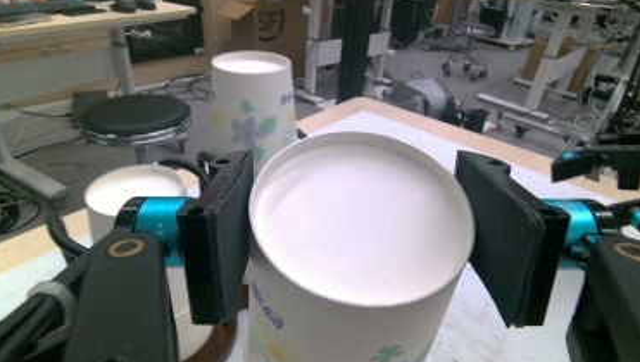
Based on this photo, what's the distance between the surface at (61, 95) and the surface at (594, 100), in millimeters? 3498 millimeters
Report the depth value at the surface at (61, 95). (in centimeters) It's 216.8 centimeters away.
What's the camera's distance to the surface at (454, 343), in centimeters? It's about 30.2 centimeters away.
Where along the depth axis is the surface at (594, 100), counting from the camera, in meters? 2.628 meters or so.
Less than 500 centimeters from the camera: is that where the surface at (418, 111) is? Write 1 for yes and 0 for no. 1
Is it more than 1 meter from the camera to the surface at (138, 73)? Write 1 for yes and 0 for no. 1
